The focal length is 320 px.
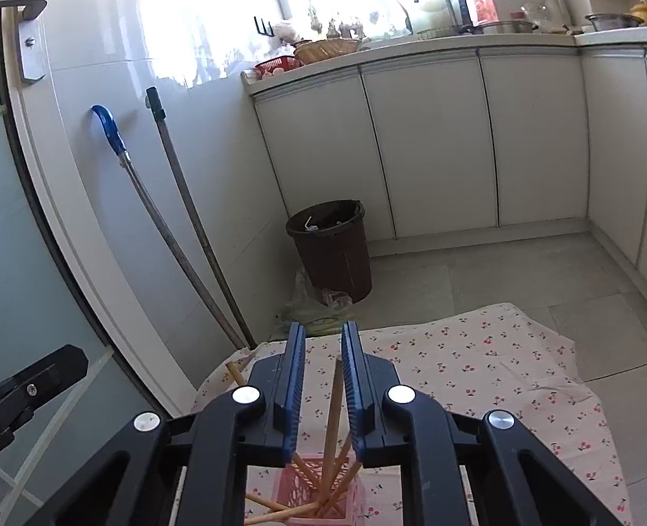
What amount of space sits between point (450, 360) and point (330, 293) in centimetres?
60.3

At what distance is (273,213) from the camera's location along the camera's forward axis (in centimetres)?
115.5

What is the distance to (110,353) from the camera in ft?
1.234

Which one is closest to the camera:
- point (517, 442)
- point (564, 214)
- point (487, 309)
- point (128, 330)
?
point (517, 442)

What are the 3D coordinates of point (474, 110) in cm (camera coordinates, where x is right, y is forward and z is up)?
(49.9, 89.8, 49.7)

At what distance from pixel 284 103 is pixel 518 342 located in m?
1.019

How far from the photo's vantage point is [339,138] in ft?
3.488

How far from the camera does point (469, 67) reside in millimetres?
827

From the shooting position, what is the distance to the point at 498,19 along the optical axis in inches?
41.12

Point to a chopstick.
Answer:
[333,424]

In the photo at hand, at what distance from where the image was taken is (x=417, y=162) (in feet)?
3.421

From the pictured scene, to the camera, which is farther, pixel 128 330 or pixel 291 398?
pixel 128 330

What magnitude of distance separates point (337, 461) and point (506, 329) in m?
0.352

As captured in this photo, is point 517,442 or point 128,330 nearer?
point 517,442

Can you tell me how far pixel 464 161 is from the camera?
99.8 cm

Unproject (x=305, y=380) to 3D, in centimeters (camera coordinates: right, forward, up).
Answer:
(-2.9, 49.9, -18.8)

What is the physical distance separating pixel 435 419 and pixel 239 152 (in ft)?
3.382

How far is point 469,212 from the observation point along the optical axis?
109.3 centimetres
